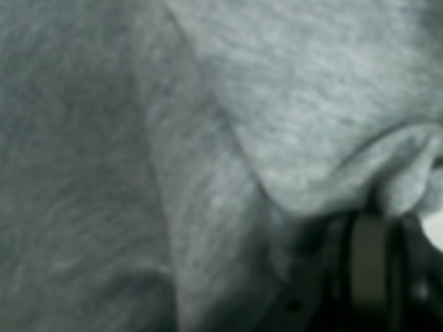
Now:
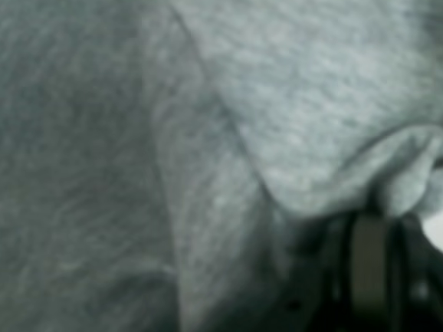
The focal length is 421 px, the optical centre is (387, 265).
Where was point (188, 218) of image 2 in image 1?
[185, 212]
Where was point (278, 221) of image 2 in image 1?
[276, 221]
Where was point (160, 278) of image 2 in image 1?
[156, 277]
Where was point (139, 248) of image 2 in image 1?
[136, 242]
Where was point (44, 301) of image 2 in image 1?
[40, 296]
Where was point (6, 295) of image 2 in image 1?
[2, 289]
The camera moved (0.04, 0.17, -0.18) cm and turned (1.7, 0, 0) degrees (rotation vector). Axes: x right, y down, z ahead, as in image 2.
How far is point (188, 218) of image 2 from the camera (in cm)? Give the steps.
In image 1: (185, 212)
Lens distortion: small
Corrected for the turn = (185, 212) rotated by (-1.7, 0, 0) degrees = (186, 225)
Shift in y = 225 - 218 = 7 px, too small to triangulate
Depth by eye ≈ 10.6 cm
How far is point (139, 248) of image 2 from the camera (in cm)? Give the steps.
In image 1: (136, 242)
Lens distortion: small
Corrected for the turn = (136, 242) rotated by (-1.7, 0, 0) degrees = (136, 255)
Shift in y = 255 - 248 = 7 px, too small to triangulate
Depth by eye ≈ 11.1 cm
